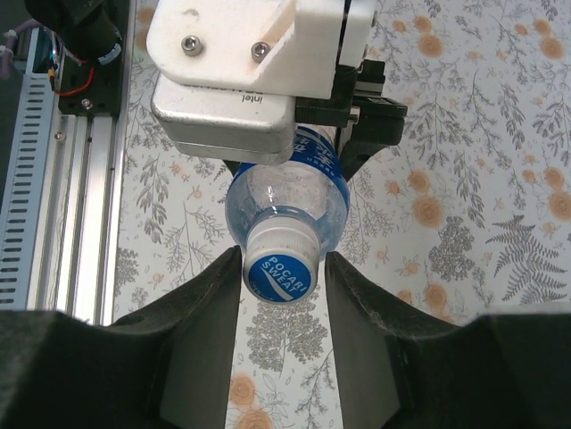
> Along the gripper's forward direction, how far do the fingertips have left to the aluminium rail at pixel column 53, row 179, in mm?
About 214 mm.
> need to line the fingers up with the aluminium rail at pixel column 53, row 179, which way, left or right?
Left.
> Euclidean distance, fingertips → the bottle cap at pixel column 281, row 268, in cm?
It measures 1.3 cm.
